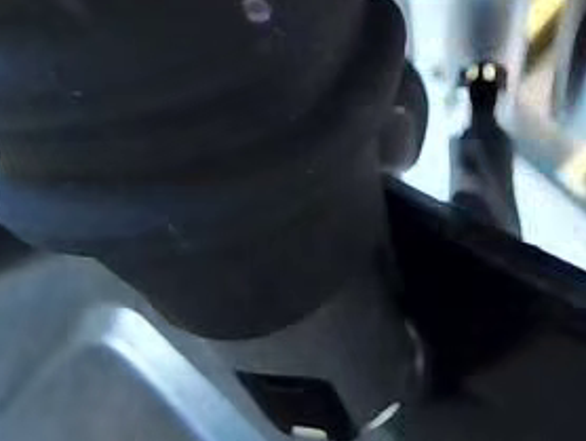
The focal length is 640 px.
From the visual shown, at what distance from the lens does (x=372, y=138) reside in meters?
0.070

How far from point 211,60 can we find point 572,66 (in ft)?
0.325

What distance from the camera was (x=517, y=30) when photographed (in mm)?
140

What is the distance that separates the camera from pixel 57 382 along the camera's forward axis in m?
0.175

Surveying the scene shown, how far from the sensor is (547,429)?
0.105 metres

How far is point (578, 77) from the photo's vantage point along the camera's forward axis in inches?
5.03

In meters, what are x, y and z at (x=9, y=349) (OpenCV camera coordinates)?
(-0.073, 0.033, 0.188)

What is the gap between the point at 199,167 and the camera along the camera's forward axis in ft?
0.221

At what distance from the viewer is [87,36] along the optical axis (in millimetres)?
54

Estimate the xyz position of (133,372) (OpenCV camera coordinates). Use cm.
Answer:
(-3.6, 3.5, 16.1)

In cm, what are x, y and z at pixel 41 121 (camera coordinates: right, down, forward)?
(-2.3, -0.9, 6.4)

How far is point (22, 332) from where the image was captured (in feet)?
0.613

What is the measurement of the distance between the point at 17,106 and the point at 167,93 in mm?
13

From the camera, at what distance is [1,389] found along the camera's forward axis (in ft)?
0.607
